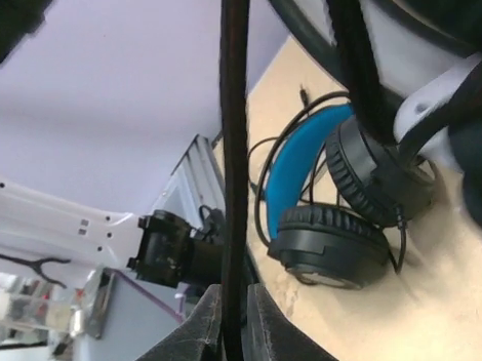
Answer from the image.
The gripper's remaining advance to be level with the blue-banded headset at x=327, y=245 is 14 centimeters.
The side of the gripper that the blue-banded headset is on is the right.
